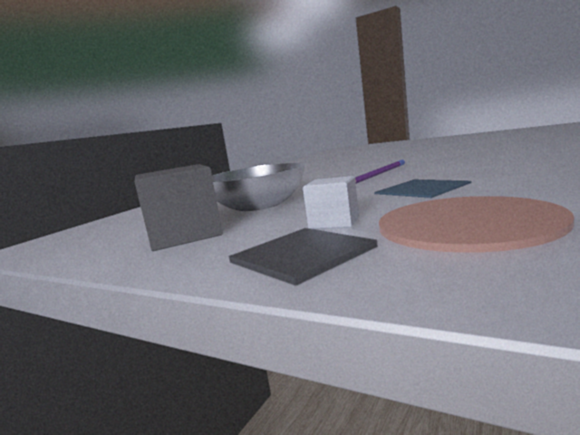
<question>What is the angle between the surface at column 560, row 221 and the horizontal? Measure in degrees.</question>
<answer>0</answer>
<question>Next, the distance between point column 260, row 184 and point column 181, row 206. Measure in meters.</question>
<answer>0.073</answer>
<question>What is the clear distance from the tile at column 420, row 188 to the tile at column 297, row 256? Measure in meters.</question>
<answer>0.104</answer>
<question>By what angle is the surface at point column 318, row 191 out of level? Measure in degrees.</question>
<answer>89</answer>
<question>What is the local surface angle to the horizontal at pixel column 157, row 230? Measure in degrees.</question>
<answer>90</answer>
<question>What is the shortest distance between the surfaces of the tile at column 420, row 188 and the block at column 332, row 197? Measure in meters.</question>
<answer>0.062</answer>
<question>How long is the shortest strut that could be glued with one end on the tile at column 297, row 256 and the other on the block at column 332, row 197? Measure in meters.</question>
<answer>0.009</answer>
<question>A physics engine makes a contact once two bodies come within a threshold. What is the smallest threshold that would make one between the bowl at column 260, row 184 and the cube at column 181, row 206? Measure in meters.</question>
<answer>0.011</answer>
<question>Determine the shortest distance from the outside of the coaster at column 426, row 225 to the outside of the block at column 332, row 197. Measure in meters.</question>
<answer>0.018</answer>
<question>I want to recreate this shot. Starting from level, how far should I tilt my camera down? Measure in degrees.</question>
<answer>13</answer>
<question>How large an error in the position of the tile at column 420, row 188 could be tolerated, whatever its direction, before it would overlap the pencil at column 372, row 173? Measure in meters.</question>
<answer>0.051</answer>
